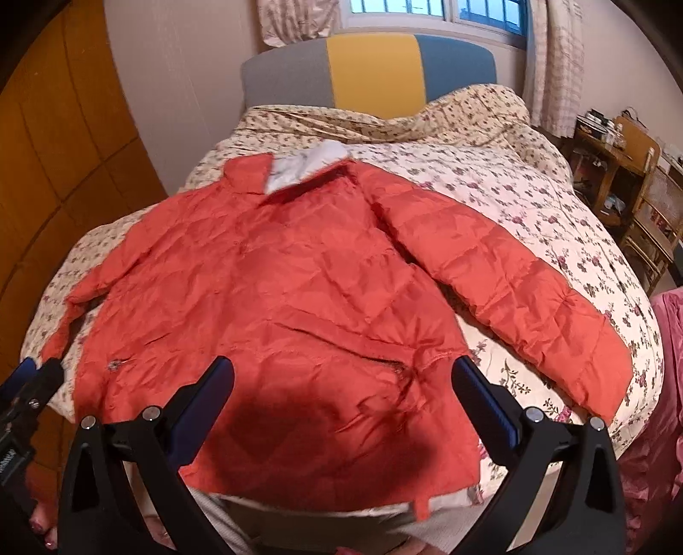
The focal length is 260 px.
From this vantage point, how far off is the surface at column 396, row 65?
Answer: 801 mm
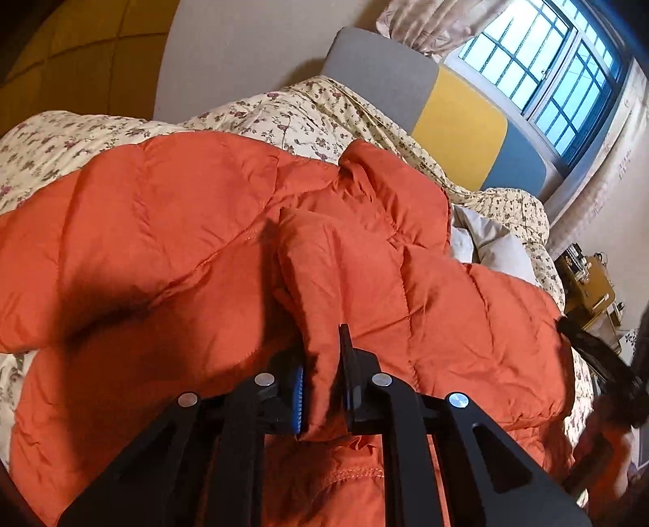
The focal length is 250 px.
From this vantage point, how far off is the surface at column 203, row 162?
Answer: 158 mm
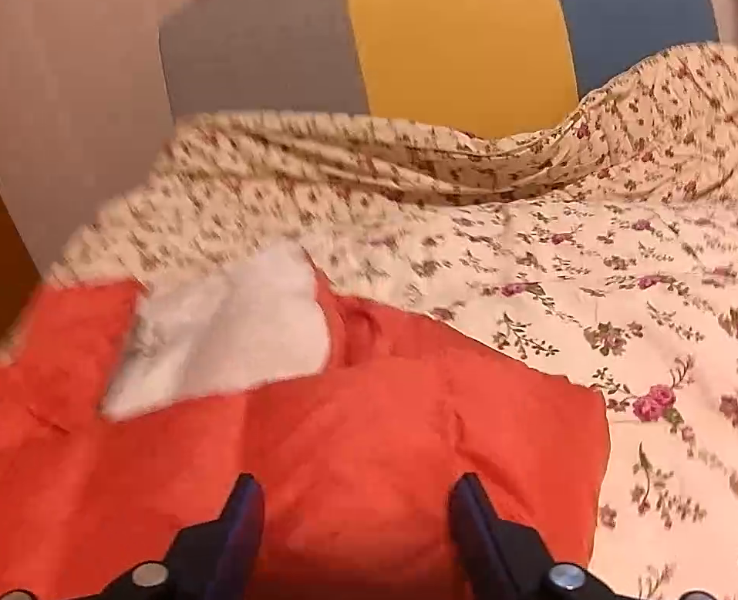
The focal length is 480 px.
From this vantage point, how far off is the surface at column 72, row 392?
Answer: 237 mm
